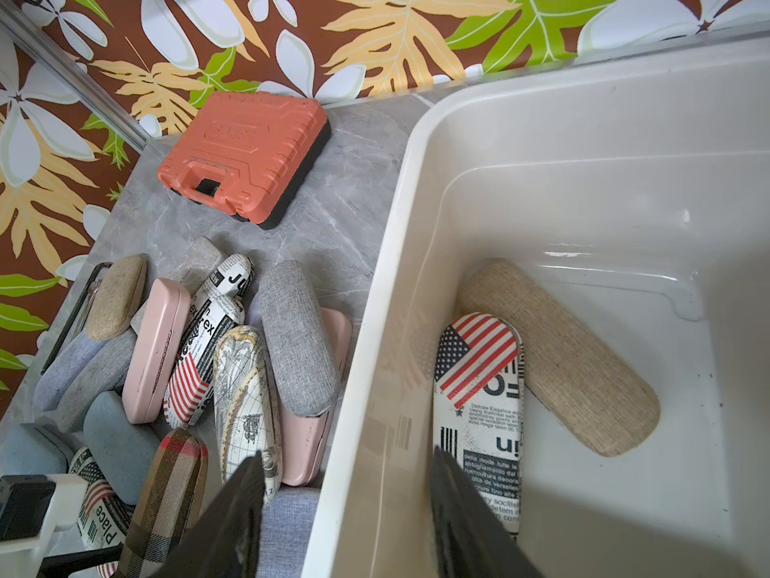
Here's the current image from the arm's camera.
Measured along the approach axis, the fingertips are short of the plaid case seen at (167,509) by 12.3 centimeters.
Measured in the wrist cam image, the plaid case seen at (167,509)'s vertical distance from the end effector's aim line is 22.2 centimeters down.
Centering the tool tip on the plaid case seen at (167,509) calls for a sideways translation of 16.2 centimeters left.
